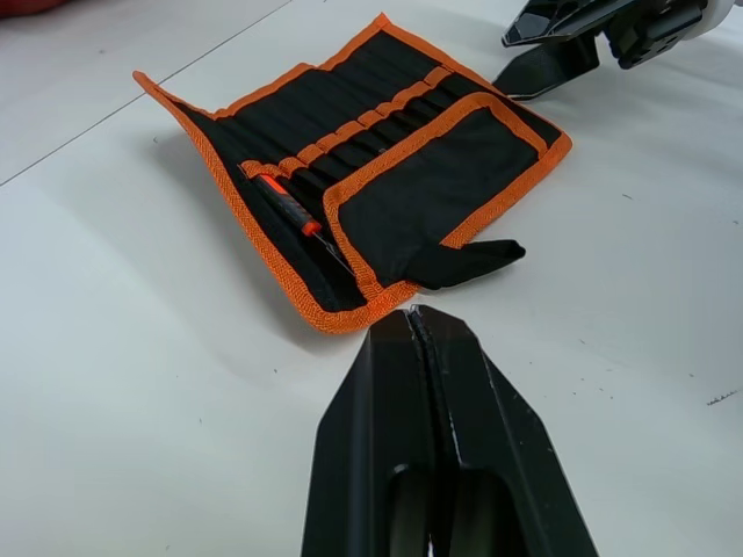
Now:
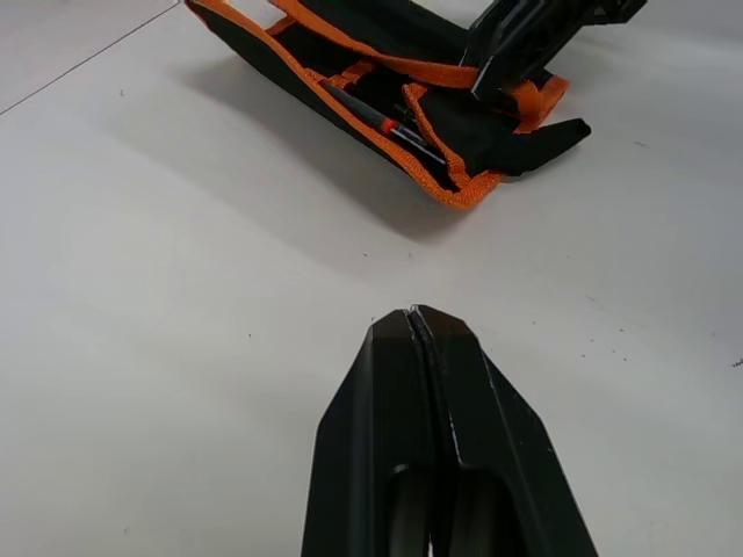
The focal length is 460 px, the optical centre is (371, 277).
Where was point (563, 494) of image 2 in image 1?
on the gripper
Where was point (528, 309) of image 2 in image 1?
[518, 372]
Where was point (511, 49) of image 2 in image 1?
moved
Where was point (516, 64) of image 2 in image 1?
moved
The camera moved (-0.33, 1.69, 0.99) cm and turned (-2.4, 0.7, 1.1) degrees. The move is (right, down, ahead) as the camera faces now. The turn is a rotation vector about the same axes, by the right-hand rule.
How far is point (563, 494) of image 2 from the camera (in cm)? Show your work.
In image 1: it moves with the camera, so can't triangulate
Estimated depth ≈ 5.8 cm
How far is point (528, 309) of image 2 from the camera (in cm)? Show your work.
In image 1: (518, 372)
Lens distortion: small
With the camera's turn undone = (518, 372) rotated by (2.4, -0.7, -1.1) degrees = (512, 349)
Shift in y = 349 - 309 = 40 px
Pixels from centre = 349 - 277 = 72 px
Depth = (focal length × move down - pixels from centre × move ahead) / shift = (460 × 1.69 - 72 × 0.99) / 40 = (777.4 - 71.28) / 40 = 706.12 / 40 = 17.7 cm
